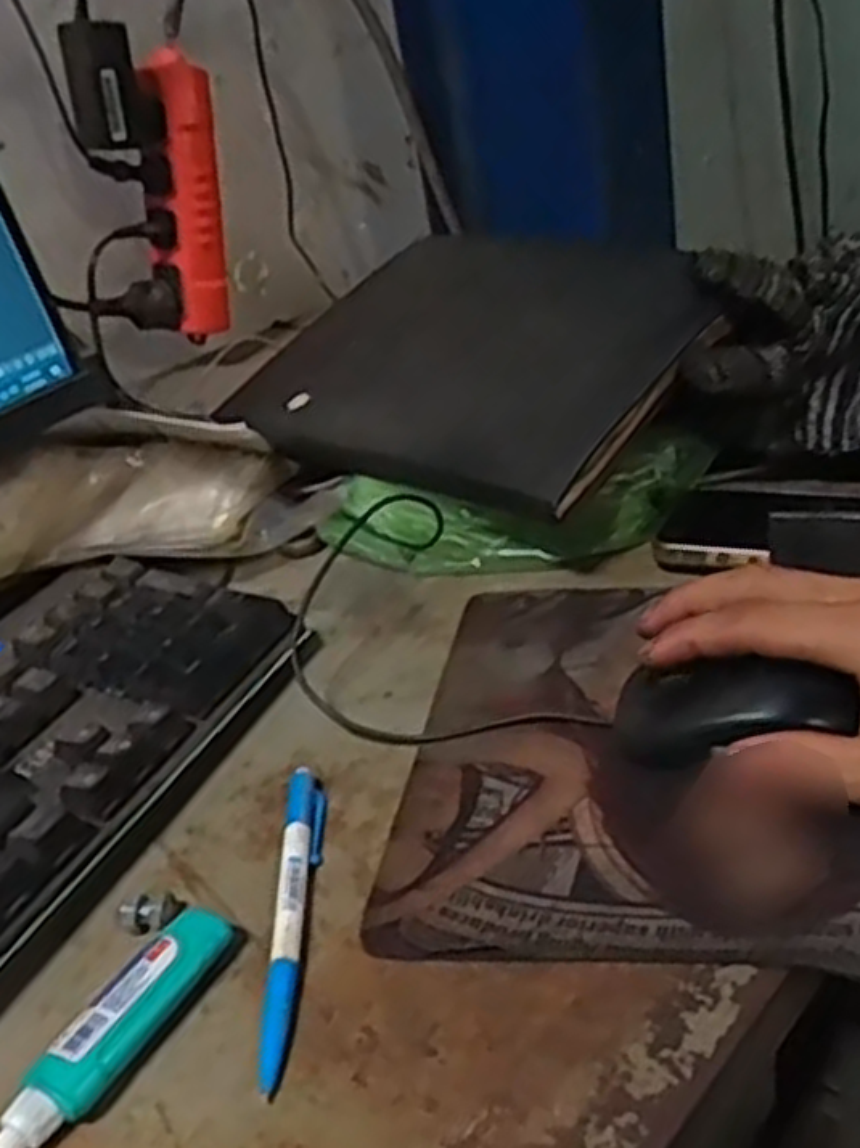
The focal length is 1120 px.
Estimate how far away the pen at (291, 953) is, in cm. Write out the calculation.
Edge pixels: (311, 771), (271, 1098)
Actual span across the line of sight ≈ 11.5 cm
Apparent span = √((311 - 271)² + (1098 - 771)²) = 329 px
Depth = focal length × actual span / apparent span = 1120 × 11.5 / 329 = 39.1 cm
